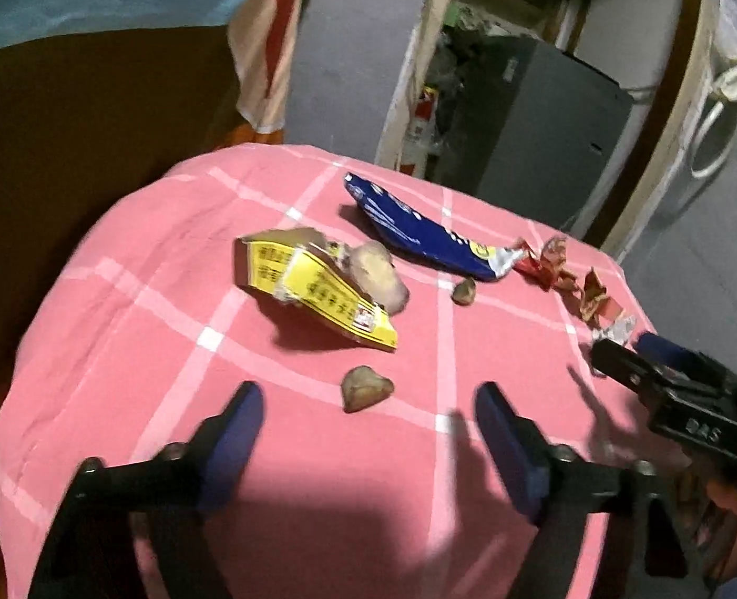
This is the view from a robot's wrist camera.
What is the distance between the surface at x=570, y=194 and the surface at x=413, y=498, measured point to point? Answer: 50.0 in.
Where along the depth axis is the surface at x=97, y=243, counting from the camera? Answer: 4.8 in.
Which of the surface at x=479, y=333 and the surface at x=413, y=498 is at the greater distance from the camera? Answer: The surface at x=479, y=333.
From where the camera sits, does the surface at x=580, y=67 lie nearer than the surface at x=438, y=299? Answer: No.
Estimate how far from the lens the surface at x=282, y=155 is. Answer: 9.8 in.
What's the range from the camera to the surface at x=570, y=194? Answer: 39.7 in.
